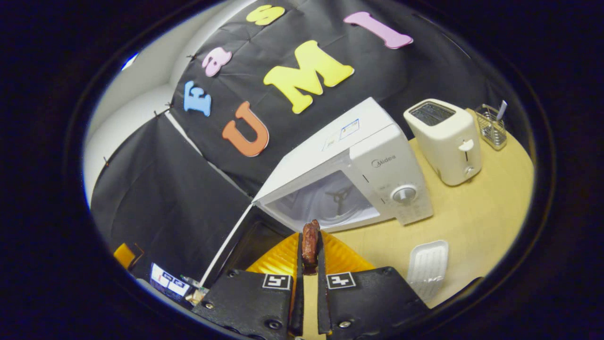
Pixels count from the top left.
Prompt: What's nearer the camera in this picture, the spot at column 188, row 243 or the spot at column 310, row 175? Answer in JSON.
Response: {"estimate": "spot at column 310, row 175"}

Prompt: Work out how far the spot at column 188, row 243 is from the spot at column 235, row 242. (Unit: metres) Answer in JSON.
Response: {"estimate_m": 0.938}

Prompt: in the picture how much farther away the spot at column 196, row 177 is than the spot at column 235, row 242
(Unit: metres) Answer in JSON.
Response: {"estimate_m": 0.492}

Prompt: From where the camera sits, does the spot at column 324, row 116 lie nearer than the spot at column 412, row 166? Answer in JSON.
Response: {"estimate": false}

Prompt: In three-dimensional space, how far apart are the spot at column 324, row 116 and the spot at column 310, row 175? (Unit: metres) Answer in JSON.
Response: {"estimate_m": 0.467}

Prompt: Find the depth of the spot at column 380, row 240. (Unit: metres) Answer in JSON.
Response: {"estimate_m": 0.302}

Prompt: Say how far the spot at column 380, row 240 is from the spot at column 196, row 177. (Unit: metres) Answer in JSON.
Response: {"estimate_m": 1.026}

